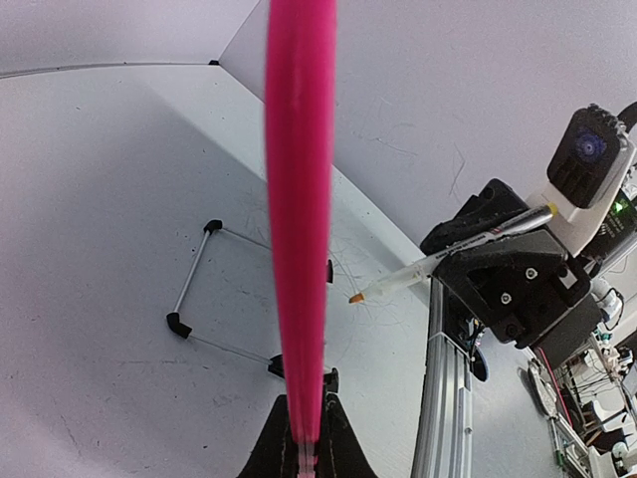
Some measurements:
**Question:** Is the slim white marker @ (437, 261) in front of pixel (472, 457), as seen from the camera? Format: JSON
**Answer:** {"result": true}

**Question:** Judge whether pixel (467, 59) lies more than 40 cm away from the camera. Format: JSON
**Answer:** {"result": true}

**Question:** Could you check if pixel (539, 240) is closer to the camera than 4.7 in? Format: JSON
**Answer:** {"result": false}

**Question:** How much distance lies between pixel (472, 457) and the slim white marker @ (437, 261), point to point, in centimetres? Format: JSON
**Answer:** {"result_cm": 42.8}

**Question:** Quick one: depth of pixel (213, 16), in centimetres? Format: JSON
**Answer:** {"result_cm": 61.7}

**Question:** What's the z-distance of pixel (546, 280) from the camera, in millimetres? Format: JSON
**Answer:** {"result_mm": 170}

